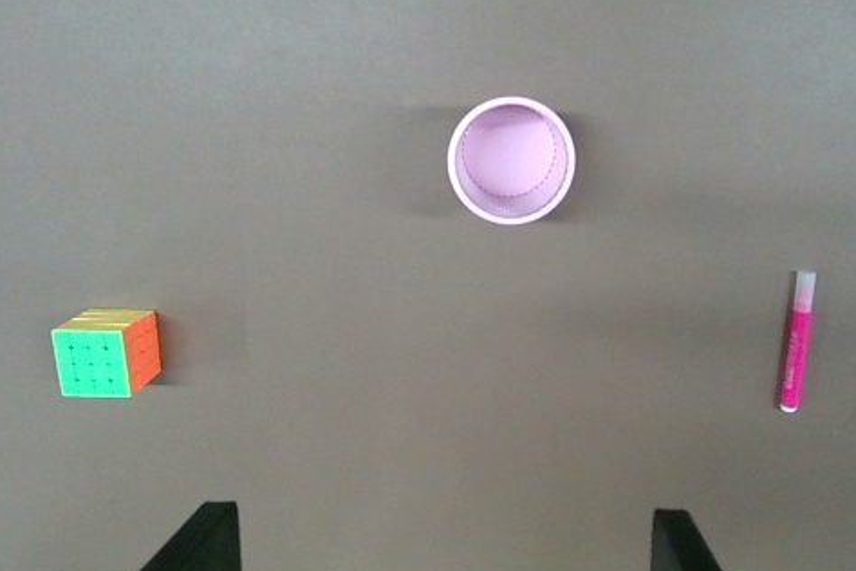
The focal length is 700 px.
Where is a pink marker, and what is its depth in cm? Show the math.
Position in the image: (806, 279)
Edges: (788, 411), (806, 271)
Apparent span = √((806 - 788)² + (411 - 271)²) = 141 px
Actual span ≈ 13.0 cm
Depth = focal length · actual span / apparent span = 700 · 13.0 / 141 = 64.5 cm
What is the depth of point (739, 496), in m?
0.674
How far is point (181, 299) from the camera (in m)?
0.625
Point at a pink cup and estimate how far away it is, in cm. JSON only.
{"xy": [510, 150], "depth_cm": 58.1}
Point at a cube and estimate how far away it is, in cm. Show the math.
Position in the image: (109, 346)
Edges: (106, 309), (106, 396)
Apparent span = 396 - 309 = 87 px
Actual span ≈ 7.7 cm
Depth = focal length · actual span / apparent span = 700 · 7.7 / 87 = 62.0 cm
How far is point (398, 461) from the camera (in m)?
0.666
